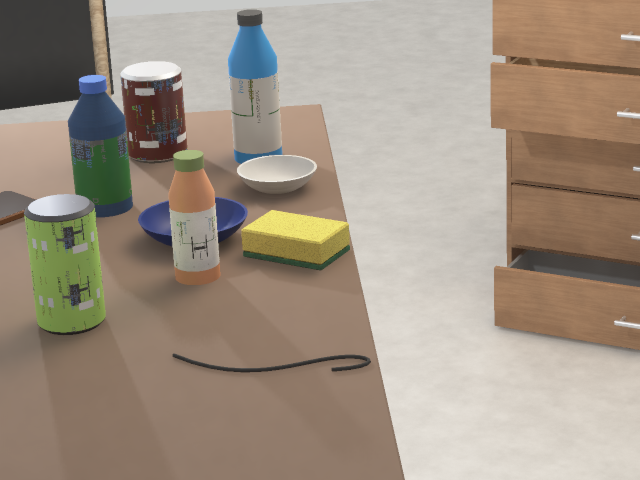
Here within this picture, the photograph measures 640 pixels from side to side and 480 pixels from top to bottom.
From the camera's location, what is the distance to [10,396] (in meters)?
1.50

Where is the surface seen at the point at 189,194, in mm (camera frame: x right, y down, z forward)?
(-129, -45, 1684)

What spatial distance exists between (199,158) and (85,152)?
246mm

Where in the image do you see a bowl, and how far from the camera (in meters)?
(277,173), 1.999 meters

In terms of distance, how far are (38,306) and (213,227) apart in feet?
0.65

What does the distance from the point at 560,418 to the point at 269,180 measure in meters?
1.42

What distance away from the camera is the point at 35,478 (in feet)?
4.49

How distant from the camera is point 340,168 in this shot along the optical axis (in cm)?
463.0

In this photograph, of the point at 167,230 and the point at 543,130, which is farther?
the point at 543,130

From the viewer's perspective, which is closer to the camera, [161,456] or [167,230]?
[161,456]

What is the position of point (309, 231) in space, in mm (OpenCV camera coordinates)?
(-11, -9, 1755)

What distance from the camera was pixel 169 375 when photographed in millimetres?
1530

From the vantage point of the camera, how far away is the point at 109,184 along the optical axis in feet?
6.22

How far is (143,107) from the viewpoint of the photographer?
2045 mm

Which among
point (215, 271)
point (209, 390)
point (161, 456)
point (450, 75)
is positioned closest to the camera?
point (161, 456)

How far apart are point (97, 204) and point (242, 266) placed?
9.18 inches

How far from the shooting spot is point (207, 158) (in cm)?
208.2

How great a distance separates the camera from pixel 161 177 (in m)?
2.02
